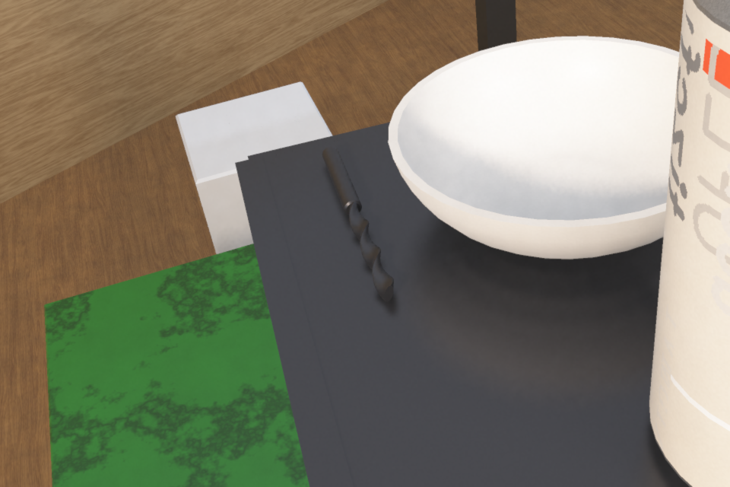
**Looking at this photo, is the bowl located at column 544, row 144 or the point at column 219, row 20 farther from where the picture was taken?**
point at column 219, row 20

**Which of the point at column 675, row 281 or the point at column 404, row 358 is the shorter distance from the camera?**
point at column 675, row 281

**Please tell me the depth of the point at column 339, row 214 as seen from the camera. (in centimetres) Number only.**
32.3

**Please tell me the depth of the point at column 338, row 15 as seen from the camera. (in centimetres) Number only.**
312.4

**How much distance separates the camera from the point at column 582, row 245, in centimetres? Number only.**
25.7

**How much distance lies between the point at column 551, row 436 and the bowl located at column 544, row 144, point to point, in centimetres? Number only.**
12.9

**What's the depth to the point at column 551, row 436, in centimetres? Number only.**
23.7

